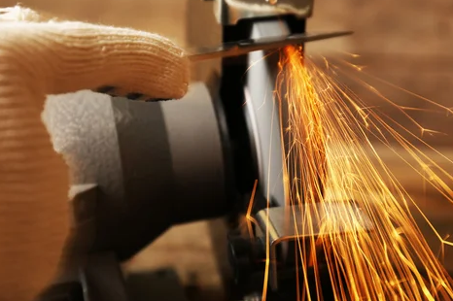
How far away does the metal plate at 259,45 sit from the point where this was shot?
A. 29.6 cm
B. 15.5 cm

A

